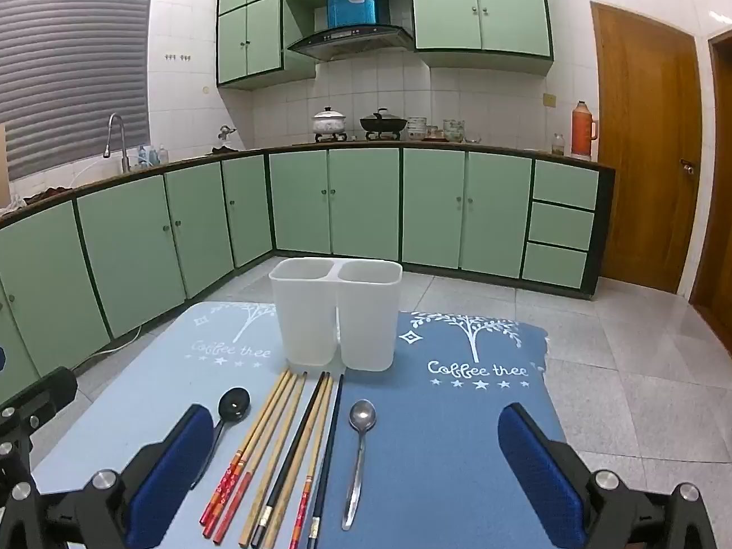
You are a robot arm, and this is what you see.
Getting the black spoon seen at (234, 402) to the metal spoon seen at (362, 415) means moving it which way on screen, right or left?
right
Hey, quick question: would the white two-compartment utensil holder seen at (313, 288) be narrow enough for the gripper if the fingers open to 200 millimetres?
yes
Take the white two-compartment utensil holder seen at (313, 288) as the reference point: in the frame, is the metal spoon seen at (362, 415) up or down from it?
down
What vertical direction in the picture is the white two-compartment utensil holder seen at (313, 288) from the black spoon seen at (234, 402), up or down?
up
